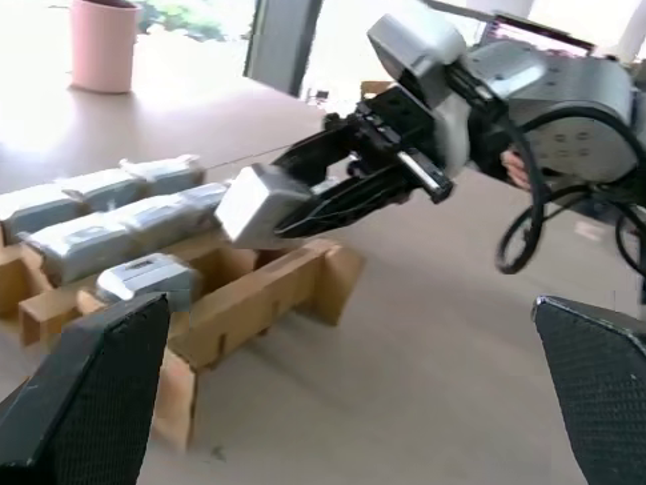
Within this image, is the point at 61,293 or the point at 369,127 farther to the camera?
the point at 369,127

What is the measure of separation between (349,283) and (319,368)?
5.6 centimetres

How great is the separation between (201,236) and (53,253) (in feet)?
0.279

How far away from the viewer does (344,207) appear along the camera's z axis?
0.958 feet

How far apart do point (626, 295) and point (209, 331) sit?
0.413 metres

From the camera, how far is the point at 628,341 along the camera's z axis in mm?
77

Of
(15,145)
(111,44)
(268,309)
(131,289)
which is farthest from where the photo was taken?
(111,44)

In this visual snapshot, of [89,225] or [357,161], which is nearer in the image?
[89,225]

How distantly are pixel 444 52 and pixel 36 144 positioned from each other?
33.6 centimetres

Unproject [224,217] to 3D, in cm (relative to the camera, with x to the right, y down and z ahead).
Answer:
(-5.3, -1.3, 28.2)

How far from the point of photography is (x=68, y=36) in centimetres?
56.4

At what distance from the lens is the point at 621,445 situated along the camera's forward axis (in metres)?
0.076

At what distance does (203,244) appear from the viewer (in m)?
0.293

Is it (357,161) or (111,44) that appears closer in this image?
(357,161)

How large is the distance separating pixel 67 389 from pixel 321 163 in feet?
0.847

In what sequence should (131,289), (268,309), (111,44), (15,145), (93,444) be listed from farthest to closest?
(111,44), (15,145), (268,309), (131,289), (93,444)

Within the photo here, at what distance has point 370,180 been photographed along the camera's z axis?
29.6cm

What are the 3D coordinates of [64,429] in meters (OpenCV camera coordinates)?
(-0.031, 0.022, 0.059)

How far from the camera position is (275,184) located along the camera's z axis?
10.76 inches

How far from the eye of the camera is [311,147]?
1.006 ft

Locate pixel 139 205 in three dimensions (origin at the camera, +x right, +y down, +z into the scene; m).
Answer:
(-0.100, -0.020, 0.283)

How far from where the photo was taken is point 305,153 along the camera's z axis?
0.305 metres

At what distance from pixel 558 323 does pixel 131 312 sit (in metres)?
0.074
